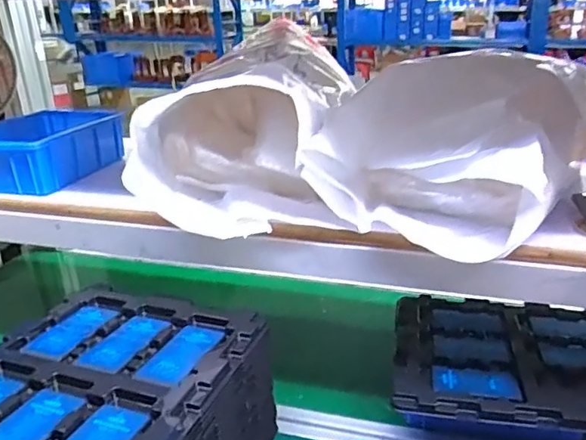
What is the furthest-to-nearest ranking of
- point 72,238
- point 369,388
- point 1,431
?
point 369,388, point 72,238, point 1,431

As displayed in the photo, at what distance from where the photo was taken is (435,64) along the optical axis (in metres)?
0.538

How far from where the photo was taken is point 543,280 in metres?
0.465

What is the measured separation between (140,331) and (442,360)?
0.329m

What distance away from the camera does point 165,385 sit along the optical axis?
44.6 centimetres

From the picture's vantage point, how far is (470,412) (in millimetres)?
518

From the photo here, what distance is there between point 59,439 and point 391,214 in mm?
350

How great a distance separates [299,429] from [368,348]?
227mm

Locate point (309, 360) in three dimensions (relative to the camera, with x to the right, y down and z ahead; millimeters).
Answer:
(27, 223, 849)

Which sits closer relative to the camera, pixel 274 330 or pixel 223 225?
pixel 223 225

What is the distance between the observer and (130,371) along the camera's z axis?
46.8 centimetres

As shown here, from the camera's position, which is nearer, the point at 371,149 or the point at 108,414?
the point at 108,414

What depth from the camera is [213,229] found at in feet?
1.724

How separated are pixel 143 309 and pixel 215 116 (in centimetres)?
27.7

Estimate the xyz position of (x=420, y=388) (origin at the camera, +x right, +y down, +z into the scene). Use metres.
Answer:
(0.132, 0.175, 0.544)

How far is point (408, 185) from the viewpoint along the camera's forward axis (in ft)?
1.848

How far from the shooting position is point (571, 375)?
0.566m

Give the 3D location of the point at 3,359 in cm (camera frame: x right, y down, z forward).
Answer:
(-25.2, 12.2, 48.2)

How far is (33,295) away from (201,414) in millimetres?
869

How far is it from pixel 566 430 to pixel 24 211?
0.635 metres

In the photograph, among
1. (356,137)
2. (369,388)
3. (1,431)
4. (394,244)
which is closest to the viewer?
(1,431)

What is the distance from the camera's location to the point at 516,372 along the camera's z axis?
1.868ft

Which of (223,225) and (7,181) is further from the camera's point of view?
(7,181)
